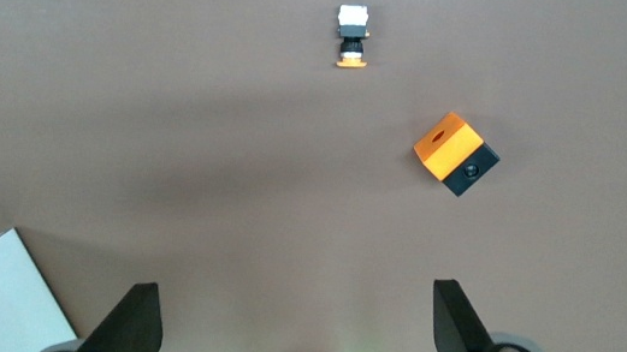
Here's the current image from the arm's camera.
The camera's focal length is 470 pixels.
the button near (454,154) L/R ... right
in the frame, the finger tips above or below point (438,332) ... above
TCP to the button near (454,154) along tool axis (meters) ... 0.393
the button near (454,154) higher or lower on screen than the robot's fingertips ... higher
